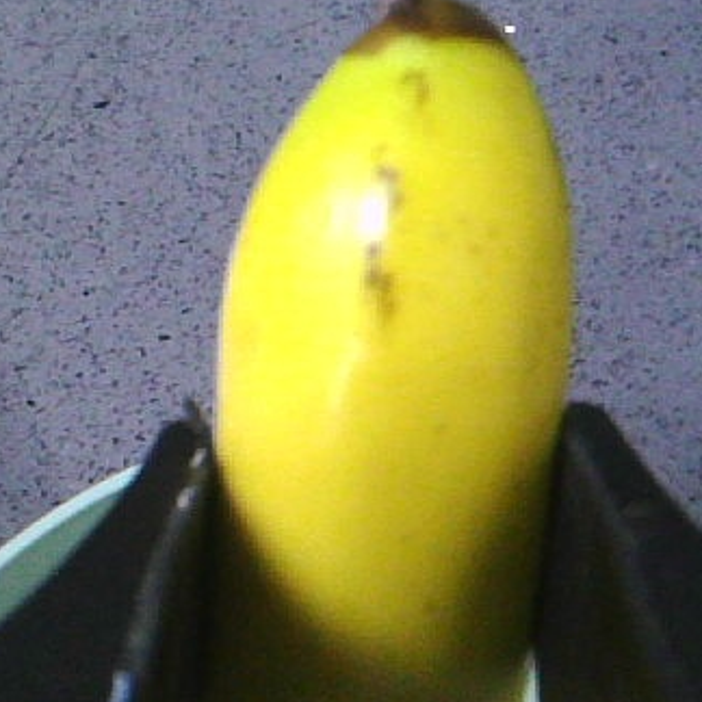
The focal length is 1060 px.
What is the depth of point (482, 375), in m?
0.088
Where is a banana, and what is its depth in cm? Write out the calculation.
Pixel: (391, 397)
Opposite edges: (220, 358), (564, 380)
Apparent size = √((564 − 220)² + (380 − 358)²) = 345 px
Real size ≈ 3.1 cm
Distance = focal length × real size ÷ apparent size = 1060 × 3.1 ÷ 345 = 9.5 cm
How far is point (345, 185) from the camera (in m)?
0.090
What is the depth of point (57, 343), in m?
0.357
